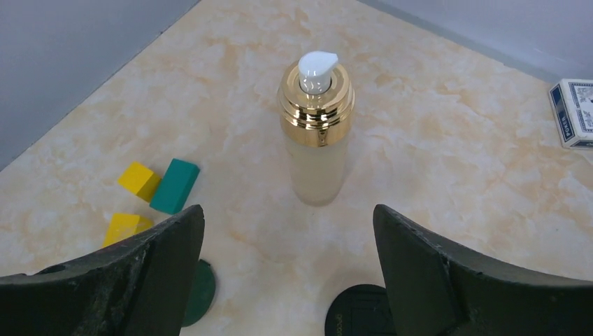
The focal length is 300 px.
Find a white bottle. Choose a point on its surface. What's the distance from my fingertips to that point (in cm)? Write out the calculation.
Where the fingertips would meet: pixel (288, 211), depth ≈ 14.9 cm
White bottle: pixel (315, 91), depth ≈ 14.5 cm
Ahead = object depth − fingertip depth = 14.5 − 14.9 = -0.4 cm
Right of the fingertips ≈ 1.3 cm
Down from the fingertips ≈ -5.8 cm
Straight-line distance = √(ahead² + right² + down²) = √((-0.4)² + 1.3² + (-5.8)²) = 6.0 cm
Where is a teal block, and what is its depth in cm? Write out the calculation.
Pixel: (171, 194)
Edges: (163, 211), (187, 162)
Size in the image = √((187 − 163)² + (211 − 162)²) = 55 px
True size ≈ 5.0 cm
Distance = focal length × true size / size in the image = 300 × 5.0 / 55 = 27.3 cm
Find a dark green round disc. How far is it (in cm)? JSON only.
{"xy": [203, 292], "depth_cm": 24.0}
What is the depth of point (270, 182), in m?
0.28
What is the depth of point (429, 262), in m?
0.09
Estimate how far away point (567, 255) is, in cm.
24.2
